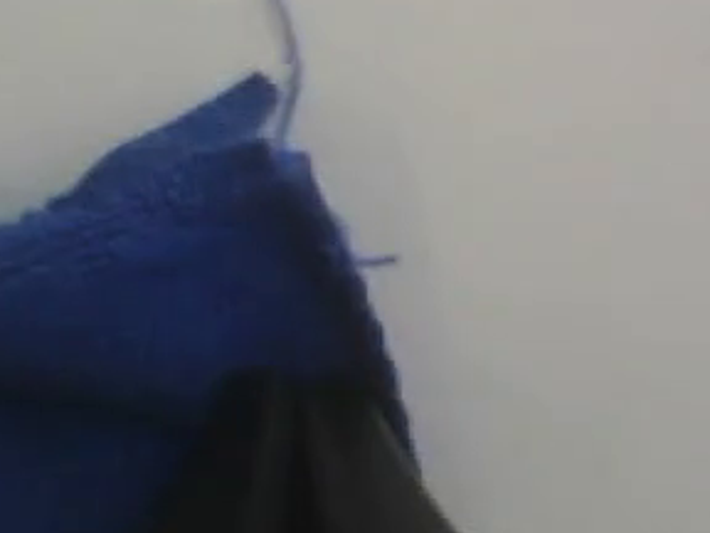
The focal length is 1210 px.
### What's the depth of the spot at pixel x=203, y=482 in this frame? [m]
0.09 m.

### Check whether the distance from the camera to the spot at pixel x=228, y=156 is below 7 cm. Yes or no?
No.

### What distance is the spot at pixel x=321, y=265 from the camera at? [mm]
115 mm.

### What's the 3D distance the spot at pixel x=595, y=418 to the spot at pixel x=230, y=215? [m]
0.04 m.

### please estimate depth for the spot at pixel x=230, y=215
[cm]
11 cm.

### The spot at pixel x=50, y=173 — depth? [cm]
12 cm.

